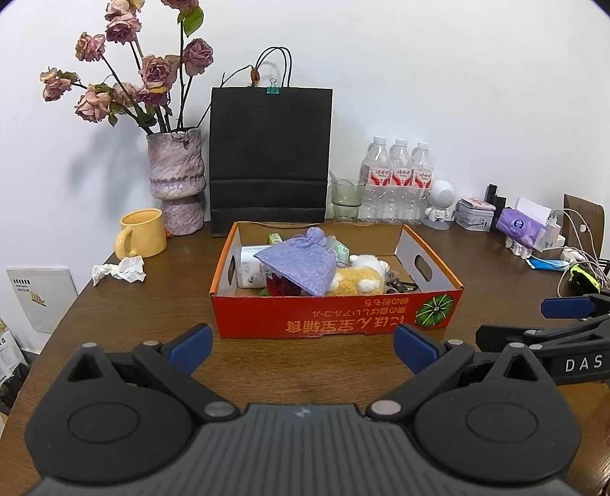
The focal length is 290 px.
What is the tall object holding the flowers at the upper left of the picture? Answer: It is a vase with a marbled, pinkish-grey surface.
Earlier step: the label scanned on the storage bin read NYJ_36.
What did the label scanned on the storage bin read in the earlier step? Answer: The label scanned on the storage bin read NYJ_36.
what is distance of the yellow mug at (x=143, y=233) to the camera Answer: Around 0.502 metres.
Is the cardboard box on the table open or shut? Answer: Open.
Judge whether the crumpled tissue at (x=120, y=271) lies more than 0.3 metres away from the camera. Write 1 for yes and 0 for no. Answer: 1
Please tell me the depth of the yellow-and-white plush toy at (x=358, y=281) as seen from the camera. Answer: Around 0.384 metres.
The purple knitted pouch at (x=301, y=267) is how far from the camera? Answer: Around 0.356 metres.
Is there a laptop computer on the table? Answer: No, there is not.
